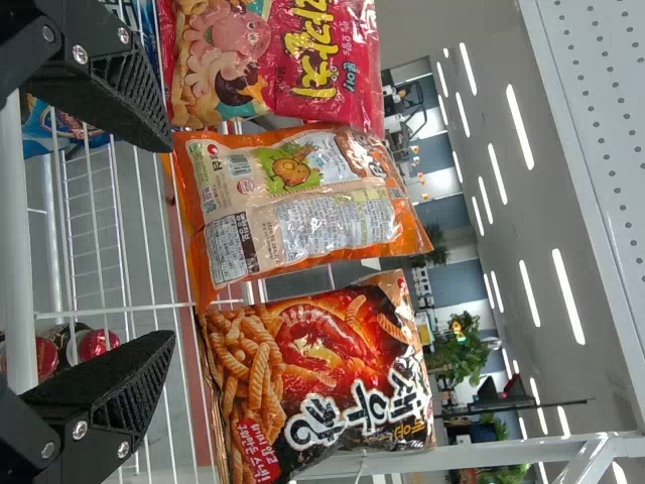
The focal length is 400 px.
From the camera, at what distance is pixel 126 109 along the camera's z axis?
0.13 meters

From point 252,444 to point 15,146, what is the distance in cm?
25.5

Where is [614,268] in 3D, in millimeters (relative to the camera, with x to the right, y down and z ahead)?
(241, 24, 330)

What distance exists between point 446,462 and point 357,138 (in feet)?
1.05

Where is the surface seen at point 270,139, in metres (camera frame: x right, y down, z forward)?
(-0.056, -0.099, 0.391)

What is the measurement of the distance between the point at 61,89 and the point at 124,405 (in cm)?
9.8

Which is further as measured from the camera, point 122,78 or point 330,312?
point 330,312

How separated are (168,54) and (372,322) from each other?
1.047 ft

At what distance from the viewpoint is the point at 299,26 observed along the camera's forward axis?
386 millimetres

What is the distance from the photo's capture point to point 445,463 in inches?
14.33

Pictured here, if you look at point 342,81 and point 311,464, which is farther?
point 342,81

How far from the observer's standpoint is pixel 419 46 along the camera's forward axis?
2.30 m

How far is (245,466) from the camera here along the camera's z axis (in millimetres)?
305

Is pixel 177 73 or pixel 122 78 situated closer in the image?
pixel 122 78

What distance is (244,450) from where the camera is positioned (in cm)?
30.6

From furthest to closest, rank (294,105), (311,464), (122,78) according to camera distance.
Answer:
(294,105) → (311,464) → (122,78)

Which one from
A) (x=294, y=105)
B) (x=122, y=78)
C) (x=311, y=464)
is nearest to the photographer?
(x=122, y=78)

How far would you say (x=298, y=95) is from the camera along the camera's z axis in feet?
1.26

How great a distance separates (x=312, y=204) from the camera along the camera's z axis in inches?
13.89

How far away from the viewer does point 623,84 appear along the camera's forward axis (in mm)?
355

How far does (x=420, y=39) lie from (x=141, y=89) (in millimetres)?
2459

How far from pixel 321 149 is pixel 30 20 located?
0.30m

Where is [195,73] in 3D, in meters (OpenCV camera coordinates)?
(-0.123, -0.156, 0.369)
